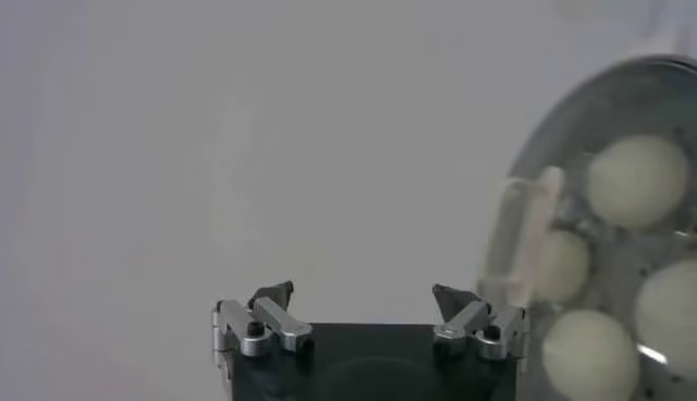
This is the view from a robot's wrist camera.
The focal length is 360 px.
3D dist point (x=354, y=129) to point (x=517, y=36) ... 29.2 cm
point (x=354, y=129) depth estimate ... 57.4 cm
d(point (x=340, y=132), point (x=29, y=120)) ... 51.6 cm
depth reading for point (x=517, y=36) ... 55.4 cm
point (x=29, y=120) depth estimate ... 58.8 cm
